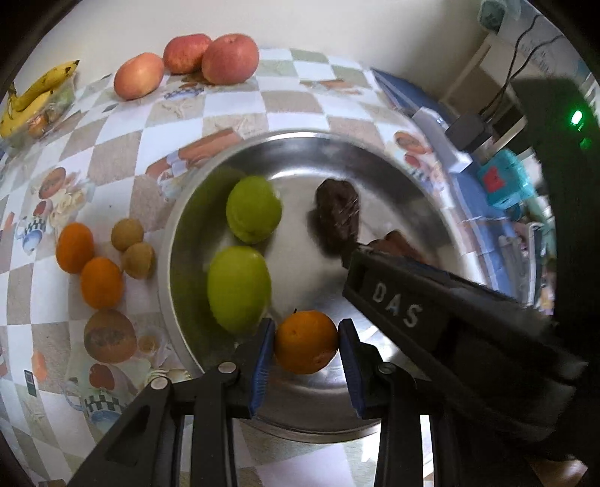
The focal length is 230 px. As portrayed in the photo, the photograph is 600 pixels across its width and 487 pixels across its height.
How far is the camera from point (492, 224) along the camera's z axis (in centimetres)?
26.2

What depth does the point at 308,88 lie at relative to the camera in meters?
0.249

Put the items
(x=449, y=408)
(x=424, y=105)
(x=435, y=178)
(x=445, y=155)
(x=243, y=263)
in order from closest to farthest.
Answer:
(x=449, y=408)
(x=243, y=263)
(x=435, y=178)
(x=445, y=155)
(x=424, y=105)

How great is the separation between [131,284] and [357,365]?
15.6 cm

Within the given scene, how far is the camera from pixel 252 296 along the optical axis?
0.123 meters

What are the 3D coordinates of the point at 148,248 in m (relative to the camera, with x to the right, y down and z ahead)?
(-0.104, -0.010, 0.129)

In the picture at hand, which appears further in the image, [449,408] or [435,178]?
[435,178]

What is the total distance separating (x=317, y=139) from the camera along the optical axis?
0.579 ft

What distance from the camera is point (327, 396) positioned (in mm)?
138

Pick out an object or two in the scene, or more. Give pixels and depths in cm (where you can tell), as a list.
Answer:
- checked tablecloth (113, 165)
- steel bowl (379, 161): 19.0 cm

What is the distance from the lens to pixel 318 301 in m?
0.165

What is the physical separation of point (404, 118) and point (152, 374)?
0.414m

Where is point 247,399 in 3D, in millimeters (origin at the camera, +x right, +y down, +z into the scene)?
(-18, 43, 63)

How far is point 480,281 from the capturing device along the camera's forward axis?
21.5 centimetres

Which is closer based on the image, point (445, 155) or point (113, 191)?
point (113, 191)

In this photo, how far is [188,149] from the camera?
173 millimetres

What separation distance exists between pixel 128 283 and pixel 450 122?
0.609m

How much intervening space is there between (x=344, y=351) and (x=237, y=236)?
100 mm
